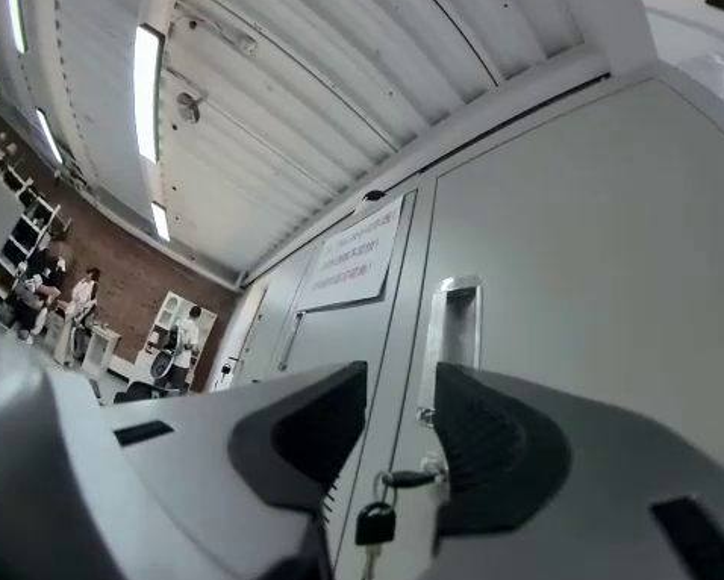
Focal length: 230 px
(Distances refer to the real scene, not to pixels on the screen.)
how far apart the point at (521, 220) and the point at (432, 350)
=> roughly 11.5 centimeters
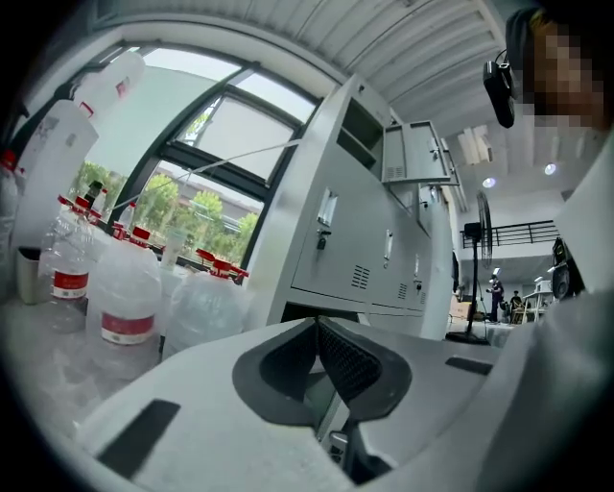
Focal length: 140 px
how far apart the point at (418, 175) and the point at (422, 207)
=> roughly 38.1 centimeters
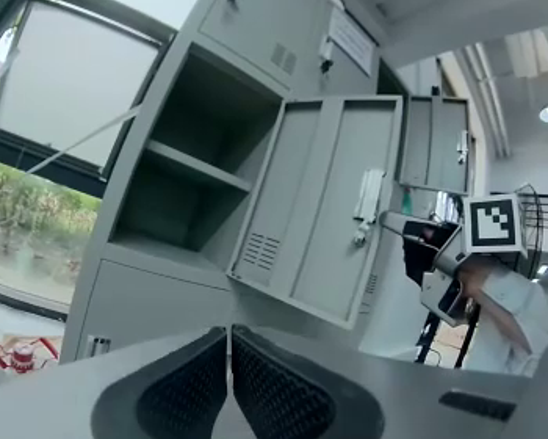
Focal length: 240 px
how far apart the point at (273, 193) and the point at (41, 38)
=> roughly 136.2 centimeters
